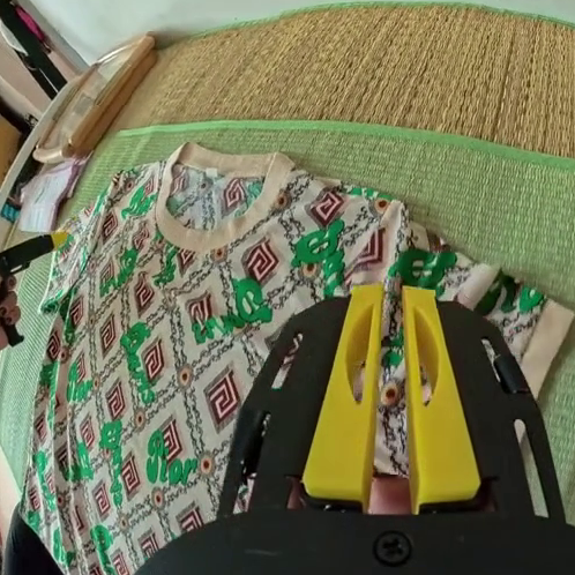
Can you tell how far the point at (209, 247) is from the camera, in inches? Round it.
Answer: Depth: 14 inches.
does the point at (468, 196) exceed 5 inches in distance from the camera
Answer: Yes.
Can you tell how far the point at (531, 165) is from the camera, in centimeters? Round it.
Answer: Estimated at 22 centimeters.
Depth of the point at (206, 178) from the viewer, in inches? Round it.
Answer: 16 inches or so.
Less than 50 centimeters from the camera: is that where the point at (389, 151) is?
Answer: Yes.
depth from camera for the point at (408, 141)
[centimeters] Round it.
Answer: 29 centimeters or so.
